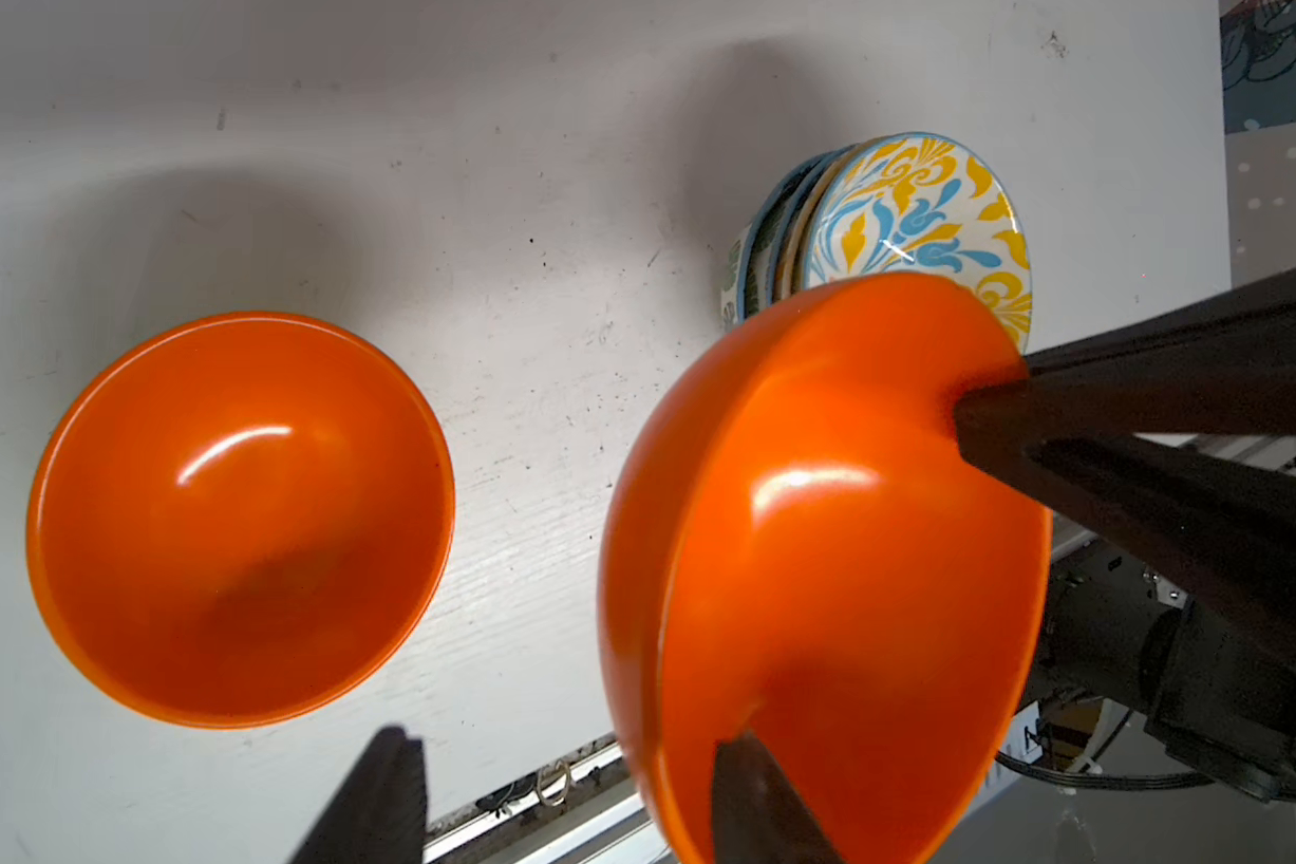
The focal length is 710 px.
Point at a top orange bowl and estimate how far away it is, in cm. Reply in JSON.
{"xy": [240, 522], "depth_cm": 24.7}
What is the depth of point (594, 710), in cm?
33.8
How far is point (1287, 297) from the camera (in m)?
0.109
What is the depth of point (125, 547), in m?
0.214
